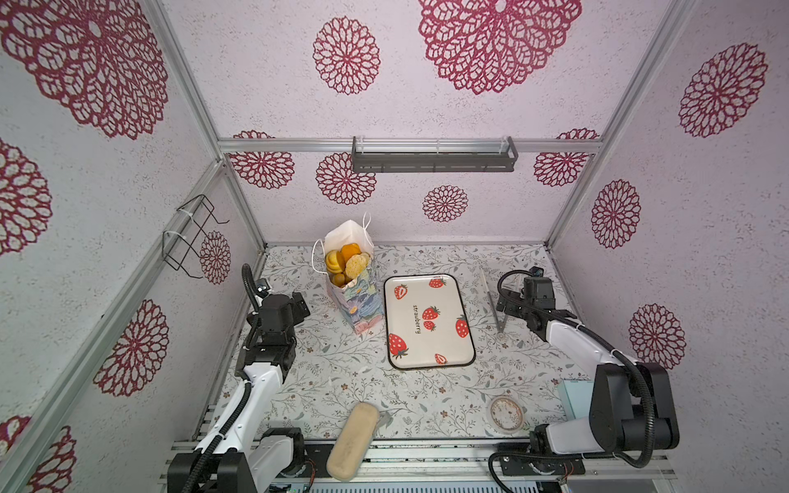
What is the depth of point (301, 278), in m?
1.135
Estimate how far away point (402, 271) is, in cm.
116.0
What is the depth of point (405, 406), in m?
0.845
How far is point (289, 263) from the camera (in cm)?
117.7
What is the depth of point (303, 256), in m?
1.200
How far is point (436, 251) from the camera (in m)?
1.227
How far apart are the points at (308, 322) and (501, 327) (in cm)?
63.1
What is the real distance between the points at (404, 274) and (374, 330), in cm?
26.0
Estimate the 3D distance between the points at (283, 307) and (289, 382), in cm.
36.3
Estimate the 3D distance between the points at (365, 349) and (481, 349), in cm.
36.3
